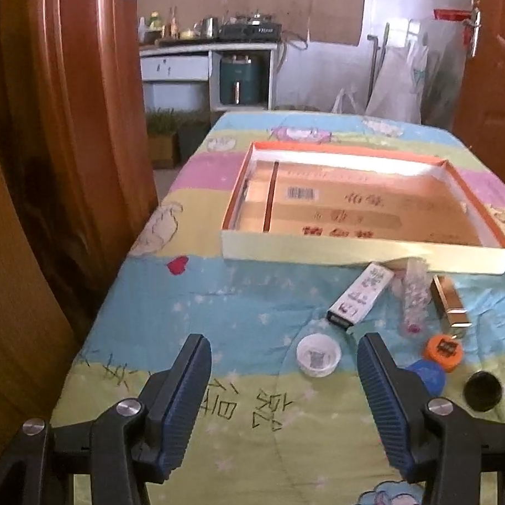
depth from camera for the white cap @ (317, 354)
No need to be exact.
24 centimetres

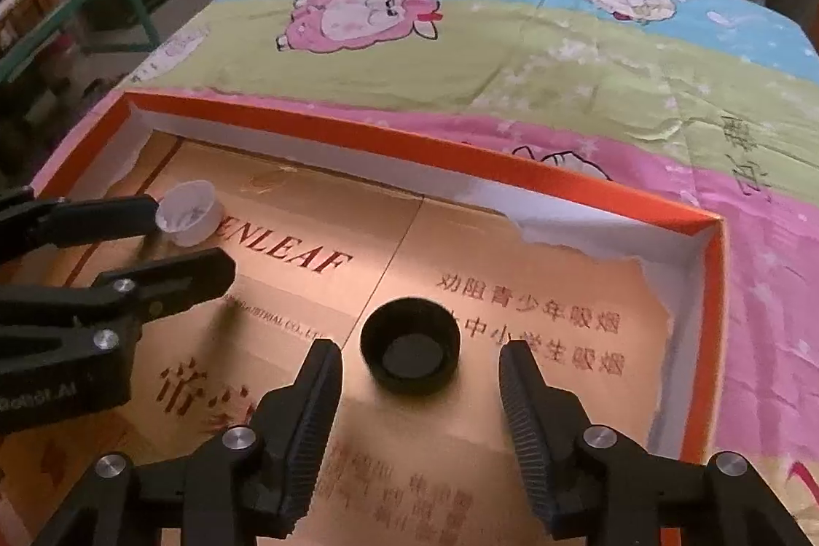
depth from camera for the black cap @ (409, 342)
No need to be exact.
14 centimetres

